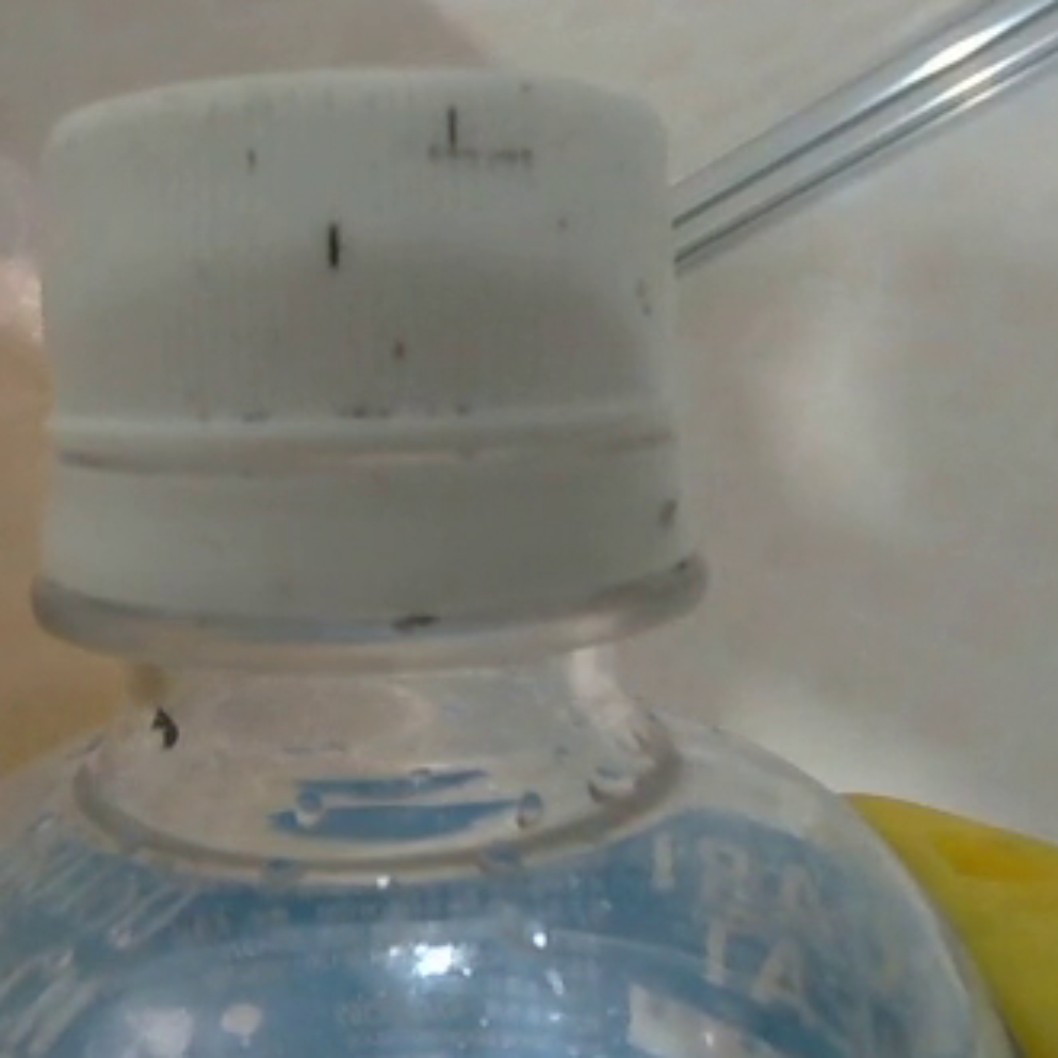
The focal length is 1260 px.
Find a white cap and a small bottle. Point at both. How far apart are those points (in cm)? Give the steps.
White cap: at (359, 308), depth ≈ 7.1 cm
Small bottle: at (413, 934), depth ≈ 6.6 cm
Gap in the image plane ≈ 3.4 cm
Depth gap = 7.1 - 6.6 = 0.5 cm
Straight-line distance = sqrt(gap in the image plane^2 + depth gap^2) = sqrt(3.4^2 + 0.5^2) = 3.4 cm
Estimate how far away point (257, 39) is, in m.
0.455
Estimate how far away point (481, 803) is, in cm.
7.2
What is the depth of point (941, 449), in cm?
59.4
